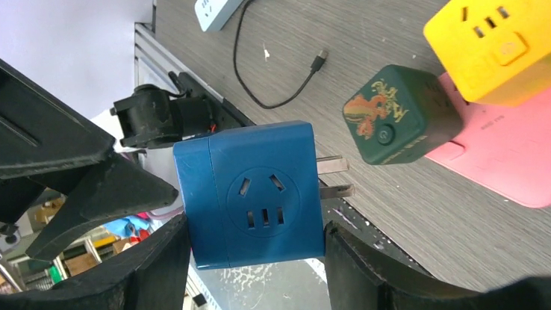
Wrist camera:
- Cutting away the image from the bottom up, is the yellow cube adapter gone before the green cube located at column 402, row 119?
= no
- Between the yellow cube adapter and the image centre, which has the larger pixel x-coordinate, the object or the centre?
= the object
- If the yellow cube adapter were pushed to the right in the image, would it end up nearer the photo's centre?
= no
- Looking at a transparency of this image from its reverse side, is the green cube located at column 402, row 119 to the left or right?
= left
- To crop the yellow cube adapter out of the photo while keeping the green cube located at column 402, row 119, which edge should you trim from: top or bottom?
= top
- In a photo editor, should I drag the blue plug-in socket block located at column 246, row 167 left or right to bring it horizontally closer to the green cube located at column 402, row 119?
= right
